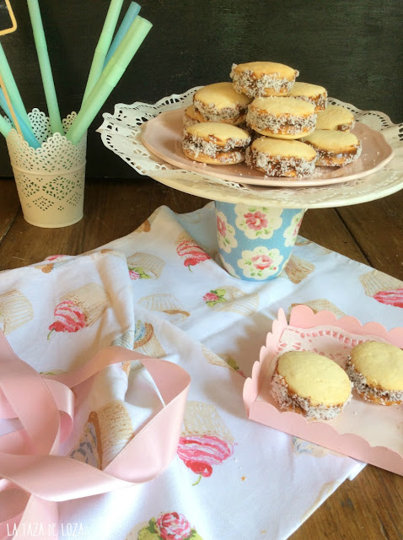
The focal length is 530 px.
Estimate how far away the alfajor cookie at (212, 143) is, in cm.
57.1
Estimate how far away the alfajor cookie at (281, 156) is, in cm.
54.7
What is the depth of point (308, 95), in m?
0.624
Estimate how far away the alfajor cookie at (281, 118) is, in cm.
55.9
